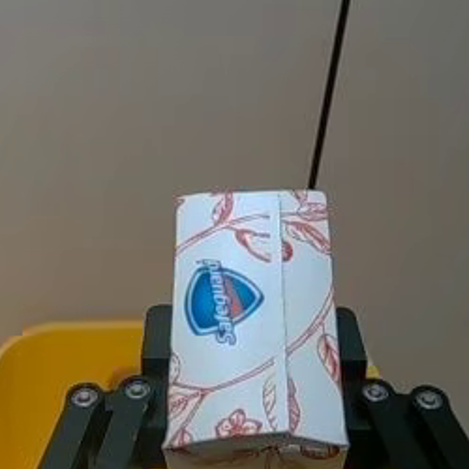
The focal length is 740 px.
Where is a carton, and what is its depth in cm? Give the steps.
Location: (254, 400)
Edge pixels: (172, 340), (335, 336)
Apparent size = sqrt((335 - 172)^2 + (340 - 336)^2) = 163 px
Real size ≈ 3.3 cm
Depth = focal length * real size / apparent size = 740 * 3.3 / 163 = 15.0 cm
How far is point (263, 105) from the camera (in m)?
0.356
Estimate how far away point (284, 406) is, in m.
0.141
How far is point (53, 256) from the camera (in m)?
0.386
